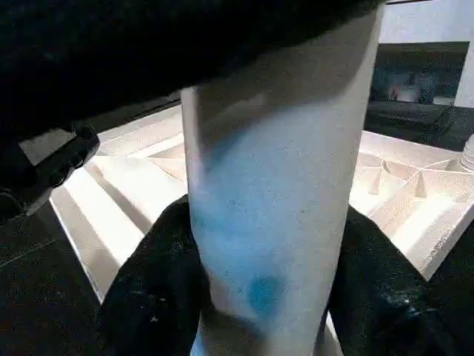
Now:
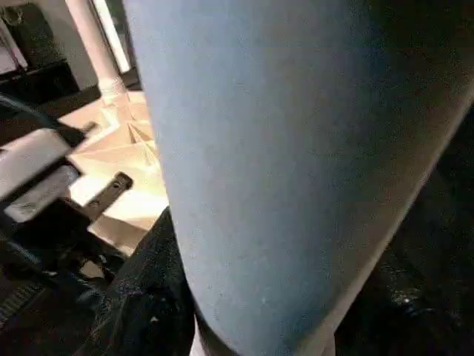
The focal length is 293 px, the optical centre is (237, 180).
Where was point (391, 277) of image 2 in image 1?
on the gripper
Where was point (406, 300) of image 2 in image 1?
on the gripper
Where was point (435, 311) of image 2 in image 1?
on the gripper
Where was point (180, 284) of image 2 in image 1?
on the gripper
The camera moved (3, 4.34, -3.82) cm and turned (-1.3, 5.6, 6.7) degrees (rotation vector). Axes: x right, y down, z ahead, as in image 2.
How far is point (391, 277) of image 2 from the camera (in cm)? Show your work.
In image 1: it moves with the camera, so can't triangulate
Depth by eye ≈ 7.5 cm
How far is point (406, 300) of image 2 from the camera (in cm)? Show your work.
In image 1: it moves with the camera, so can't triangulate
Depth by eye ≈ 7.0 cm
